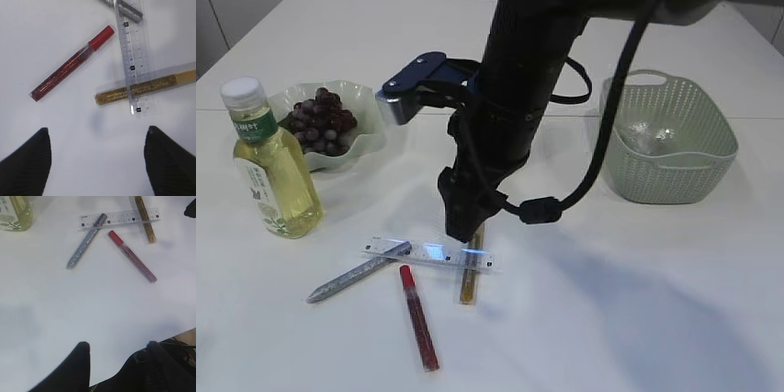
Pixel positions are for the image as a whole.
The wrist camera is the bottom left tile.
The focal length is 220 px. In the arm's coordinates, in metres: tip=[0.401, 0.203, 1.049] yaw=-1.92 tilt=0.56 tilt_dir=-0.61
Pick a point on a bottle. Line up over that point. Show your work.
Bottle: at (6, 211)
Spot straight below the gripper: (90, 342)
Offset right in the picture ≈ -0.136 m
Offset up in the picture ≈ 0.199 m
Picture right, in the arm's axes = (cos(yaw), sin(yaw)) = (cos(-1.92), sin(-1.92)) = (-0.342, -0.940)
Picture up, in the arm's axes = (-sin(yaw), cos(yaw)) = (0.940, -0.342)
Move = offset right × picture right + offset up × picture up = -0.136 × (-0.342, -0.940) + 0.199 × (0.940, -0.342) = (0.234, 0.060) m
New position = tip + move = (0.401, 0.203) + (0.234, 0.060) = (0.635, 0.263) m
Distance to move = √(0.234² + 0.060²) = 0.242 m
Lined up before the move (within 0.02 m)? 0.242 ≥ 0.02, so no
